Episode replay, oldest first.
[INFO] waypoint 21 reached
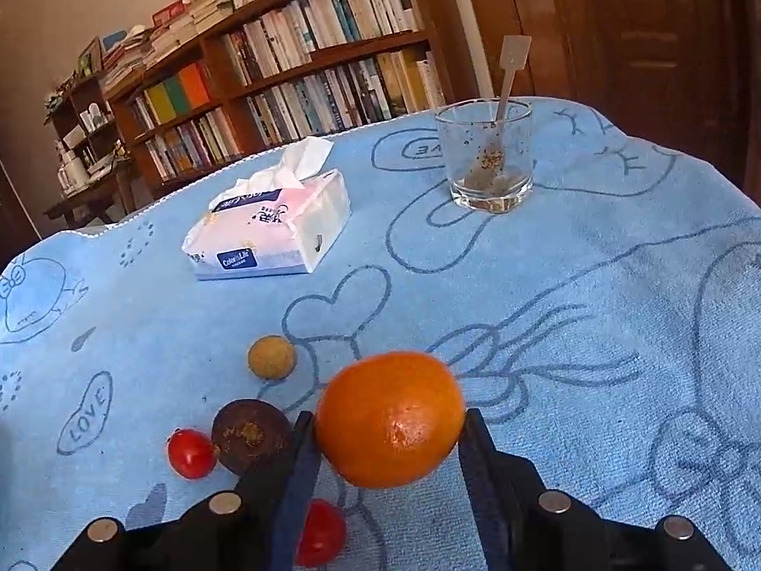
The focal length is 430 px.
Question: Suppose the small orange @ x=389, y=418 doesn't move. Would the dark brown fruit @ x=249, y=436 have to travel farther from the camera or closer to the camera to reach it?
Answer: closer

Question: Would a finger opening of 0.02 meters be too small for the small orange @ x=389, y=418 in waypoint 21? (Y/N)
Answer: Y

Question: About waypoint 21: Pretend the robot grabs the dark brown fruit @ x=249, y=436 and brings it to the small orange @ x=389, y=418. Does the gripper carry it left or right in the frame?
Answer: right

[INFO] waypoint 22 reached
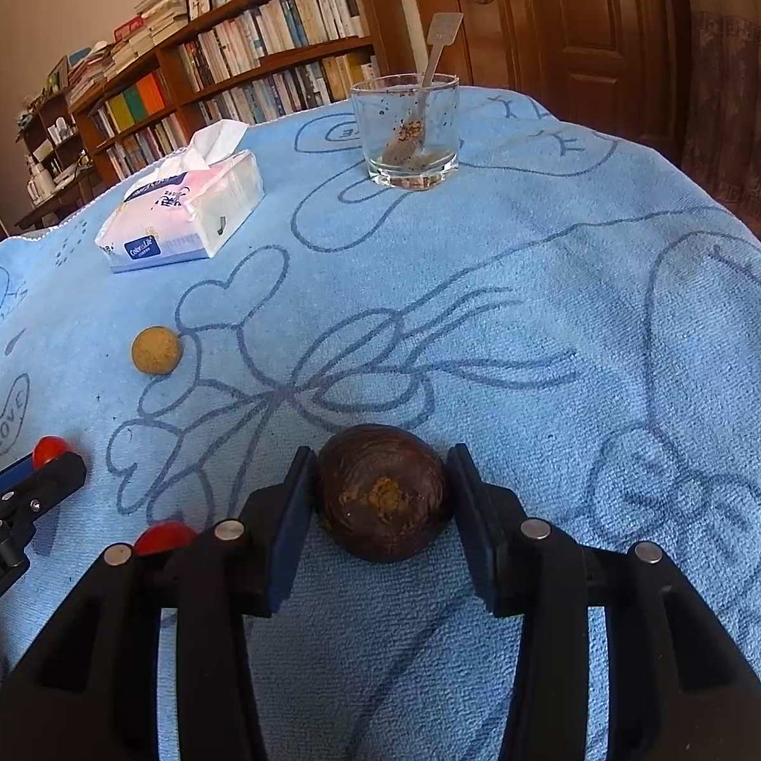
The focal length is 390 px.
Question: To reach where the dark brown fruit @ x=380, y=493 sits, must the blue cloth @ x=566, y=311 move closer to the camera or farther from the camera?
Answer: closer

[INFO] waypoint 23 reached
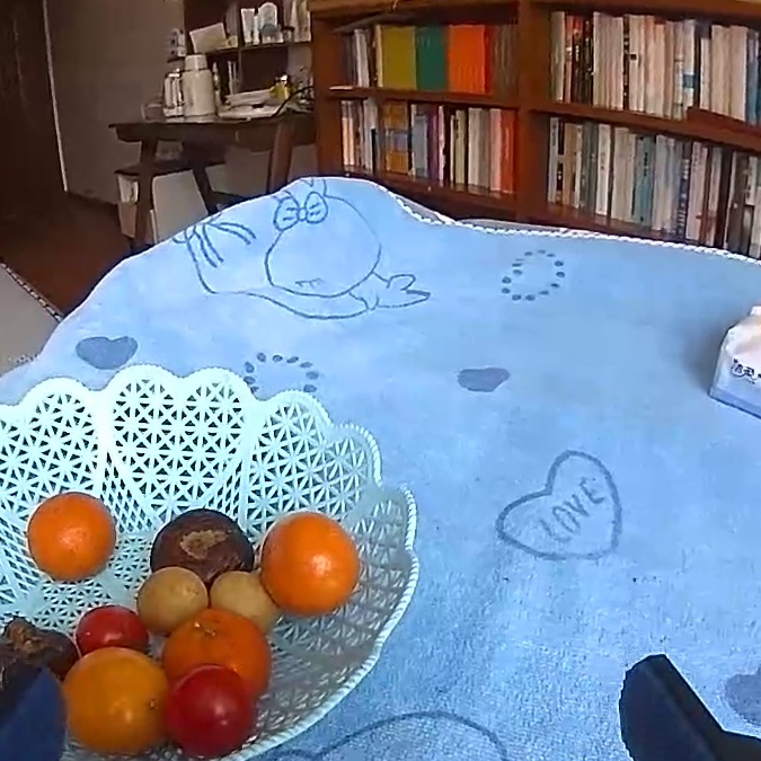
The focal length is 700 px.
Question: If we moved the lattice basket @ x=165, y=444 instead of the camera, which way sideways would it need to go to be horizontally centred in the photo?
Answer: right

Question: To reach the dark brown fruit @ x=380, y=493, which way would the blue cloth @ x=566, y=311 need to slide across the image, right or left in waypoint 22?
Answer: left

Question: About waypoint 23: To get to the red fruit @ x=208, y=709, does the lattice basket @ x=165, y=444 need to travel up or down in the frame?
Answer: down

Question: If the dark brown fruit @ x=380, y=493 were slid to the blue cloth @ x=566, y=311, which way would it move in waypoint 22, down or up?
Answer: up

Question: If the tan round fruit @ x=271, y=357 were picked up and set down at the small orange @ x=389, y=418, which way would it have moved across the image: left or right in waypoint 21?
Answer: right

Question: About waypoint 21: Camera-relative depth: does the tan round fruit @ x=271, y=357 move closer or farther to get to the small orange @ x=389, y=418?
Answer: closer

